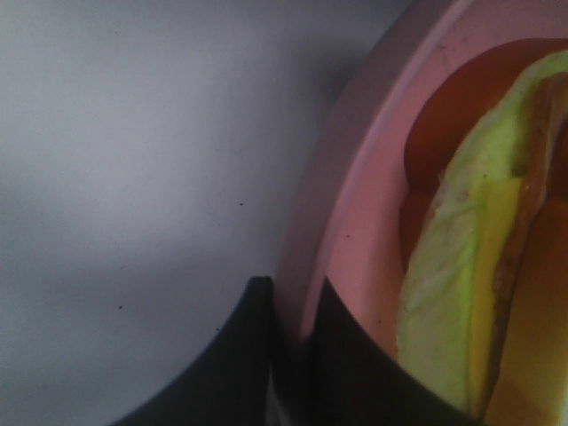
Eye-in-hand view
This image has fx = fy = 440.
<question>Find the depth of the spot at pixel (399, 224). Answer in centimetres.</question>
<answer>13.2 cm</answer>
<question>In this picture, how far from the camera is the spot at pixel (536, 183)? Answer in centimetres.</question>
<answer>11.9 cm</answer>
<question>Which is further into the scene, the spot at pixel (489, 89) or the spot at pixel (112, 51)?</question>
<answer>The spot at pixel (112, 51)</answer>
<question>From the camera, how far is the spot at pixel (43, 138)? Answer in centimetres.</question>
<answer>15.9 cm</answer>
